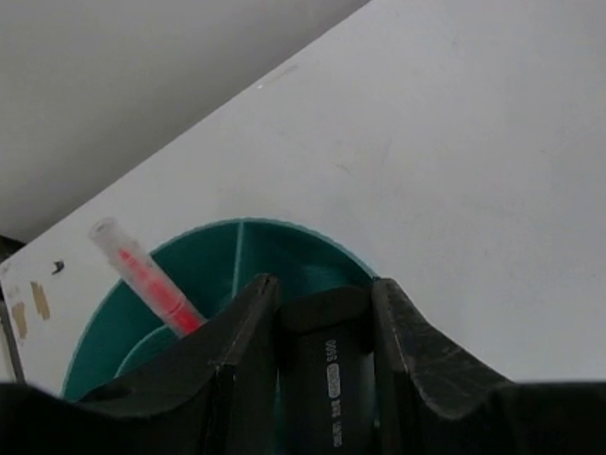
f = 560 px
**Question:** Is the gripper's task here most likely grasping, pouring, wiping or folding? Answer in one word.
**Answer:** Grasping

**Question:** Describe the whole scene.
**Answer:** Dark gripper fingers close around a black object with pale printing on it, at a round teal holder with a divider inside. A clear, pinkish-red stick-like item leans out of the holder. The holder sits on a white surface with a few brown marks, beside a grey area at the upper left.

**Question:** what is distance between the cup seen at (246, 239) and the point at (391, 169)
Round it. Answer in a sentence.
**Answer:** They're about 12 centimetres apart.

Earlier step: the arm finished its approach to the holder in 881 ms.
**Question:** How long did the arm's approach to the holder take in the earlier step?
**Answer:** 881 ms

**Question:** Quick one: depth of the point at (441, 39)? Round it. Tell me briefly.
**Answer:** Maybe 32 centimetres.

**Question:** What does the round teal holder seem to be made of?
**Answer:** It seems to be made of plastic.

